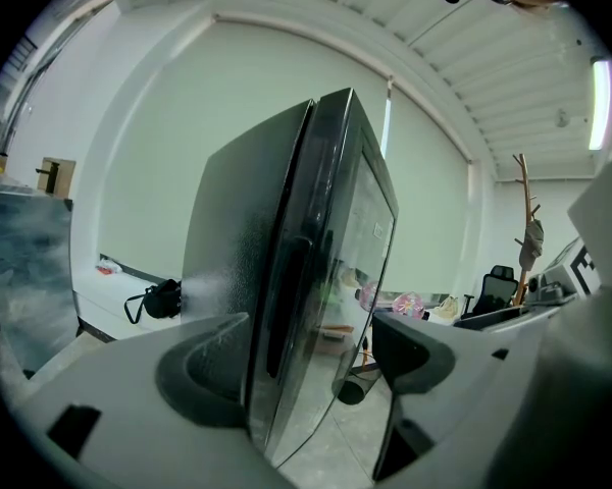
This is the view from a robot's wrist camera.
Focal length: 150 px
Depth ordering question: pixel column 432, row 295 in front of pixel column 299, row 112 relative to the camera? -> No.
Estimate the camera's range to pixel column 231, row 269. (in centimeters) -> 17.4 centimeters.
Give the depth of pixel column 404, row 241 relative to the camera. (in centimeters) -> 113.3 centimeters.
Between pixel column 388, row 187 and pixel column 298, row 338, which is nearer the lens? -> Pixel column 298, row 338.
